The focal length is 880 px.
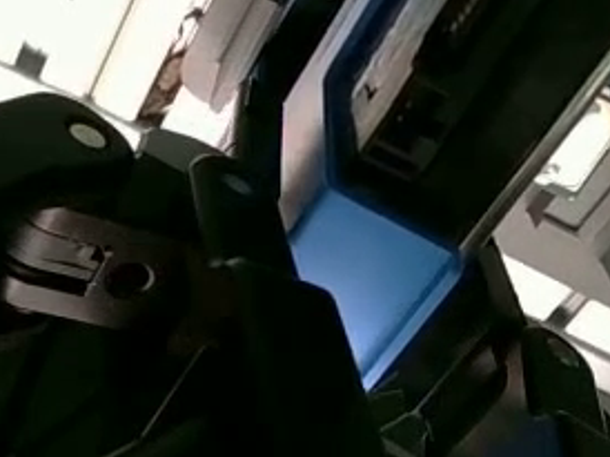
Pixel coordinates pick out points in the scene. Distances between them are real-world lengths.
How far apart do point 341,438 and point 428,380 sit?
0.057m

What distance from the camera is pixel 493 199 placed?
11.7cm

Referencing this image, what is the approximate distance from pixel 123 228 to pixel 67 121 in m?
0.016

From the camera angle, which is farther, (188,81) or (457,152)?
(188,81)

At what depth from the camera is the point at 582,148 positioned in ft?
0.858

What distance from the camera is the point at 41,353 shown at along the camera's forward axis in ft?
0.333

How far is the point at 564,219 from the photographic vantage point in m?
0.278

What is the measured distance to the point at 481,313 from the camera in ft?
0.439

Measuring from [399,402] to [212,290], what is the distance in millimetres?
44

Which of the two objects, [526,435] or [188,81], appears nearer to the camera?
[526,435]

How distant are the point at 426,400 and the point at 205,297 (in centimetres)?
4.8

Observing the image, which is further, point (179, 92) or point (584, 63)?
point (179, 92)

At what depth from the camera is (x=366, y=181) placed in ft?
0.391

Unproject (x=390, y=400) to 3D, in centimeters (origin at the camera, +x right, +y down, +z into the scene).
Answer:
(1.2, 2.5, 12.9)

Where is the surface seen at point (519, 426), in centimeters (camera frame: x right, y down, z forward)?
(2.7, 2.5, 11.0)

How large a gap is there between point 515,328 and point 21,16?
19.1 cm

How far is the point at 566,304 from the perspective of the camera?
31.4cm

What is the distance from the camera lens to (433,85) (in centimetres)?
11.4

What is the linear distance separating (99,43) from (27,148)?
175 millimetres

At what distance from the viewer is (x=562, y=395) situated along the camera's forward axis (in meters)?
0.118

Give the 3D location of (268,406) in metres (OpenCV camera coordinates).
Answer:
(-0.003, 0.016, 0.078)
